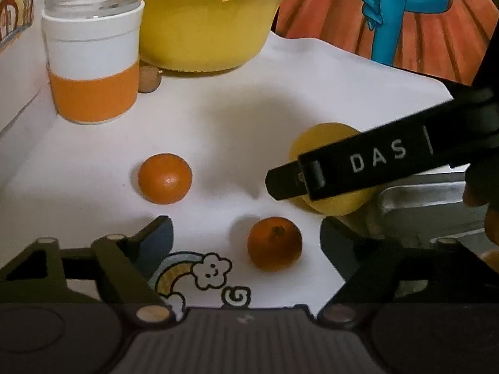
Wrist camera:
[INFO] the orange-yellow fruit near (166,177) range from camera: 17.9 cm.
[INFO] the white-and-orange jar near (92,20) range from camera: 18.5 cm.
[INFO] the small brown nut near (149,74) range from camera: 28.0 cm.
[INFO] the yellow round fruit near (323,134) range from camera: 18.8 cm.
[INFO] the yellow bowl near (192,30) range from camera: 26.5 cm.
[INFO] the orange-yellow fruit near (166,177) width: 3.2 cm.
